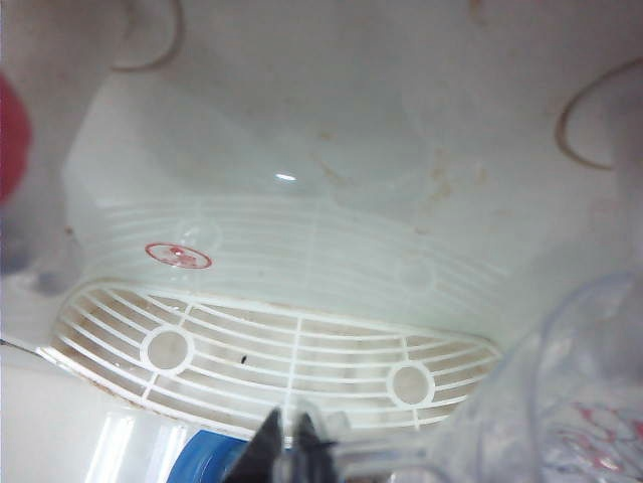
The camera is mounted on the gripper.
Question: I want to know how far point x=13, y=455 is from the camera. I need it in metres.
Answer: About 0.612 m.

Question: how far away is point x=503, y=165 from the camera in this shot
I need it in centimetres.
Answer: About 10.2 cm from the camera.

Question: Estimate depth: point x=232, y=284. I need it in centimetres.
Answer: Roughly 21.0 cm.

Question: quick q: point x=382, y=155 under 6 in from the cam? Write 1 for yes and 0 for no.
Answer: 1

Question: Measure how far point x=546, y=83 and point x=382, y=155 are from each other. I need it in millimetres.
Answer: I get 36 mm.

